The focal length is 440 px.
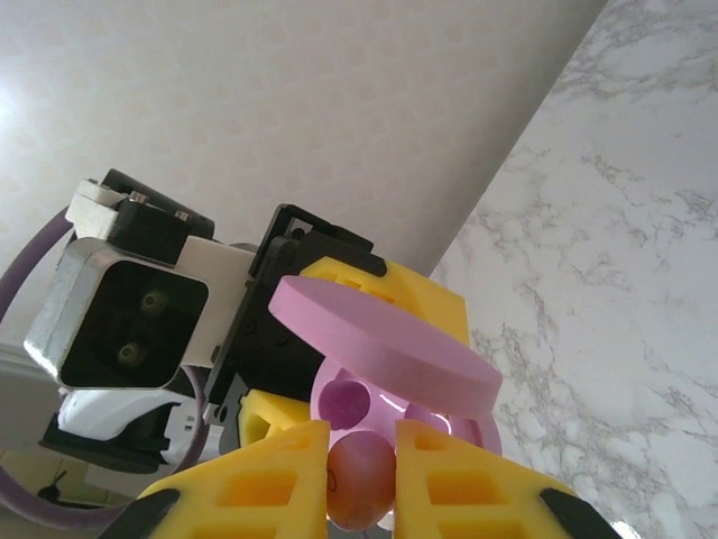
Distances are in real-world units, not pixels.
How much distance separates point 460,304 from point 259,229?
22.85 inches

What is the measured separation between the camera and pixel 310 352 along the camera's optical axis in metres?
0.180

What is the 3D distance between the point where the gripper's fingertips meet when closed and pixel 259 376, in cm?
8.6

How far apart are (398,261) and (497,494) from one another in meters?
0.724

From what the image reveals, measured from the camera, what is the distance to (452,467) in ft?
0.230

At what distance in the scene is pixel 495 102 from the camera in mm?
706

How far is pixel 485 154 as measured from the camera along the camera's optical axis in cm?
74.2

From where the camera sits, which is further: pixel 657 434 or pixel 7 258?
pixel 7 258

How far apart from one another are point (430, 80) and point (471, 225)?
227 millimetres

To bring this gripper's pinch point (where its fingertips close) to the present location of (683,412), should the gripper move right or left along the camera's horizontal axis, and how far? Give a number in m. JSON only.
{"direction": "right", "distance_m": 0.264}

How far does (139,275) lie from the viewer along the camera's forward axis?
13.3 cm

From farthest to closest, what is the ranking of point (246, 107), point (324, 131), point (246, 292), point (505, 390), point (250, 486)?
point (324, 131)
point (246, 107)
point (505, 390)
point (246, 292)
point (250, 486)

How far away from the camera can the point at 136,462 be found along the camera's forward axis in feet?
1.507

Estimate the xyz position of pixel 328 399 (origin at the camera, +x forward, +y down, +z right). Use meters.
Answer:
(0.130, 0.037, -0.009)

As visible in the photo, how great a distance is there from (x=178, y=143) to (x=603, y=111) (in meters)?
0.552

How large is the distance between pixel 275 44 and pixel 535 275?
0.450m

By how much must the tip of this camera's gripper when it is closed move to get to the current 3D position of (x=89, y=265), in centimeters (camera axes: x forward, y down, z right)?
(3.1, -3.8, -7.7)

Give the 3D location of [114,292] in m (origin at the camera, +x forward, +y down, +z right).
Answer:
(0.129, 0.006, -0.072)

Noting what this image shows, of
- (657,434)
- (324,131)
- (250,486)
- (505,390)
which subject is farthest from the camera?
(324,131)

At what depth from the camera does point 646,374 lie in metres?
0.392

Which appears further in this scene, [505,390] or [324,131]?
[324,131]

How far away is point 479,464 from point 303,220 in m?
0.132

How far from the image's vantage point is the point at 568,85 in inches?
24.44

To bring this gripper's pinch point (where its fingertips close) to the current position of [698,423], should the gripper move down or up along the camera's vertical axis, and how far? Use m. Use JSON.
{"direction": "down", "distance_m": 0.084}

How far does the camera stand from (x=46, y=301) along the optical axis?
0.427 feet

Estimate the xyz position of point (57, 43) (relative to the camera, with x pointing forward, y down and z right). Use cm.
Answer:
(51.7, -27.0, -35.5)

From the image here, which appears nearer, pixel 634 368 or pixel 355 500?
pixel 355 500
